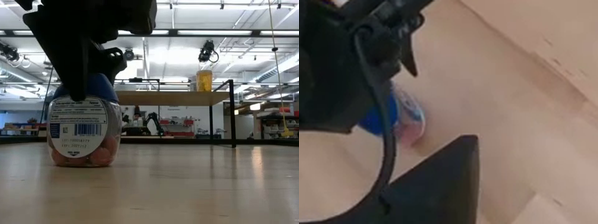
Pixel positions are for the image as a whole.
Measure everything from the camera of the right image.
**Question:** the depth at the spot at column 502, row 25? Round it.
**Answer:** It's about 47 cm away.

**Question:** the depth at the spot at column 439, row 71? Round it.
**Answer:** It's about 48 cm away.

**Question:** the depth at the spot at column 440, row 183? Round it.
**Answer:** It's about 8 cm away.

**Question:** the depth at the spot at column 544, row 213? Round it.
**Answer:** It's about 40 cm away.

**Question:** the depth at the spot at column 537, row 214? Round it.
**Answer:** It's about 40 cm away.

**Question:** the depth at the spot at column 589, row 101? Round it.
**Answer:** It's about 42 cm away.

